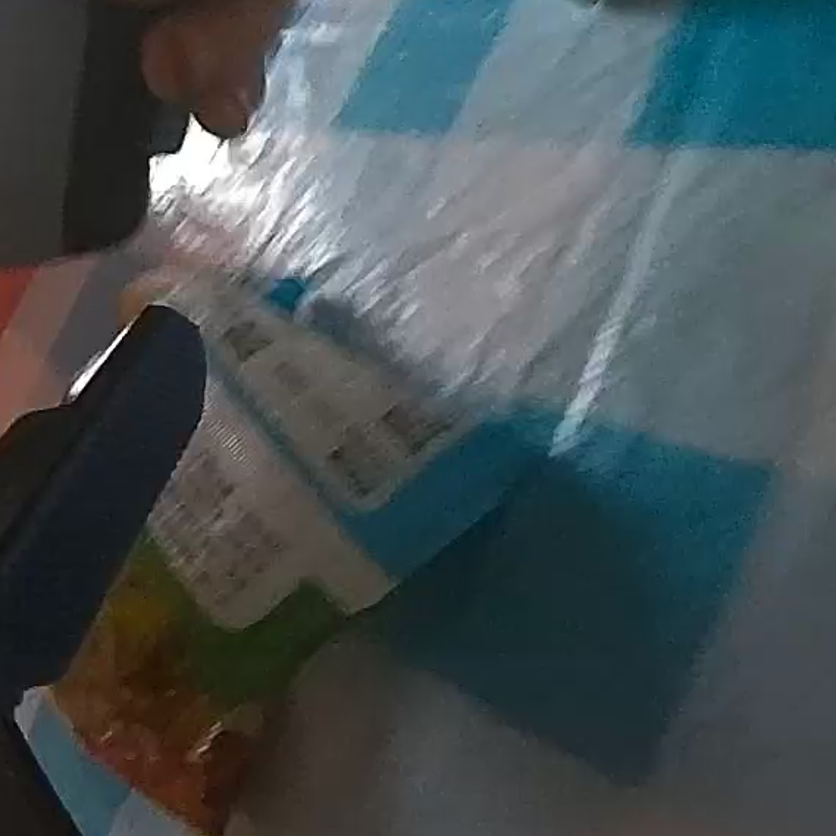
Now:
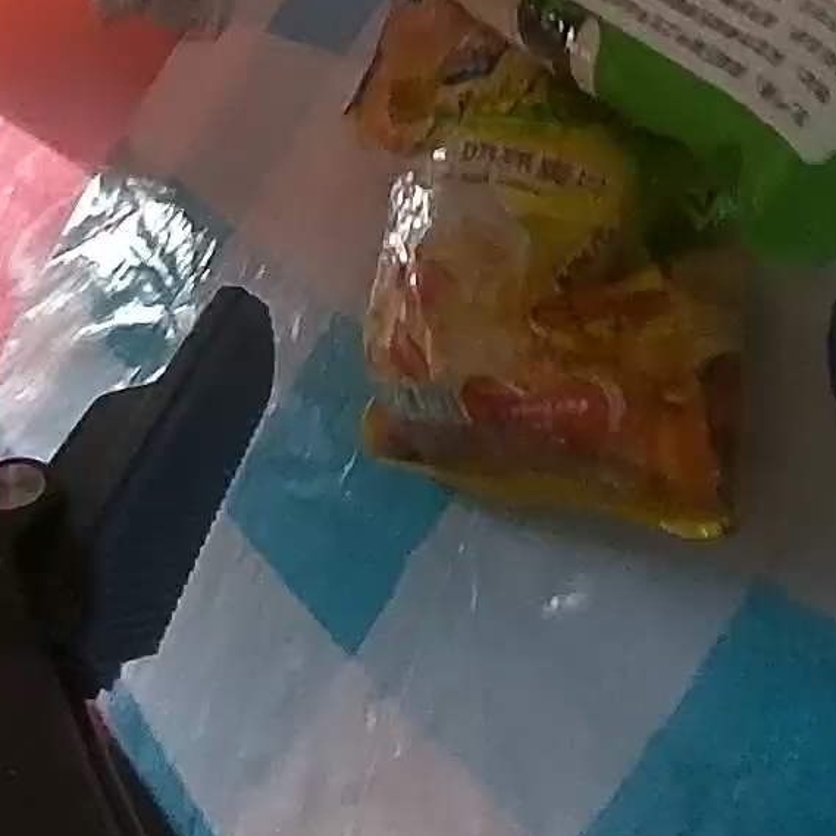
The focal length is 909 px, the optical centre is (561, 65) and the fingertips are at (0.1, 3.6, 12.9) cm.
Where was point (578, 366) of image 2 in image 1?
[139, 727]
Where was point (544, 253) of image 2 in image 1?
[134, 640]
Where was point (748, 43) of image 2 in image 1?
[199, 535]
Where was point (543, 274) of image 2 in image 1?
[134, 653]
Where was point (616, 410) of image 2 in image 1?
[151, 759]
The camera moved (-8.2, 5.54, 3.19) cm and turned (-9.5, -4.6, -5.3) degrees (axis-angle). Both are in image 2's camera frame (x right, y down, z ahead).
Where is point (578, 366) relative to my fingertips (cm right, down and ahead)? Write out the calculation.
In image 1: (139, 727)
Lens distortion: too large to triangulate
Depth: about 11.7 cm
Right of the camera = (x - centre x) * depth / focal length = (578 - 561) * 11.7 / 909 = 0.2 cm
Down from the camera = (y - centre y) * depth / focal length = (366 - 65) * 11.7 / 909 = 3.9 cm
From the fingertips = (right, down, depth) - fingertips = (0.2, 3.9, 11.7) - (0.1, 3.6, 12.9) = (0.1, 0.3, -1.2) cm
Between the fingers? yes
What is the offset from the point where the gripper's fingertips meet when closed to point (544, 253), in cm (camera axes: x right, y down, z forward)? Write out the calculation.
In image 1: (134, 640)
Lens distortion: too large to triangulate
Depth: about 13.2 cm
Right of the camera = (x - centre x) * depth / focal length = (544 - 561) * 13.2 / 909 = -0.2 cm
Down from the camera = (y - centre y) * depth / focal length = (253 - 65) * 13.2 / 909 = 2.7 cm
From the fingertips = (right, down, depth) - fingertips = (-0.2, 2.7, 13.2) - (0.1, 3.6, 12.9) = (-0.3, -0.9, 0.3) cm
Between the fingers? yes
